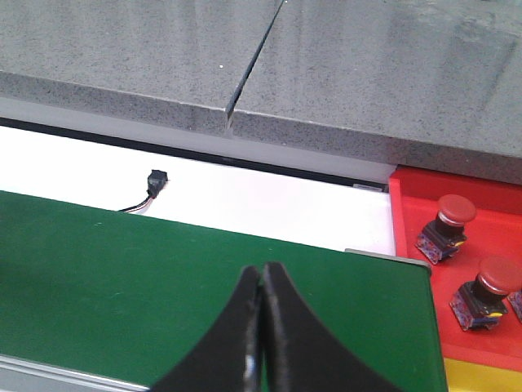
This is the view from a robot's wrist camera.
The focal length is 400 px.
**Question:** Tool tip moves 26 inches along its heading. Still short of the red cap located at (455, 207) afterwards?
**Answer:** Nope.

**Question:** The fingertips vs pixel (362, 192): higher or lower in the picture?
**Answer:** Lower.

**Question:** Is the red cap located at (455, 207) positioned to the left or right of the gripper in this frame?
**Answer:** Right.

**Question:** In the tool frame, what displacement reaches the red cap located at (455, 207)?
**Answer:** Right 7.7 inches, then down 3.7 inches, then forward 11.1 inches.

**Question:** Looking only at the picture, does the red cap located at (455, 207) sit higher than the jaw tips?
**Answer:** Yep.

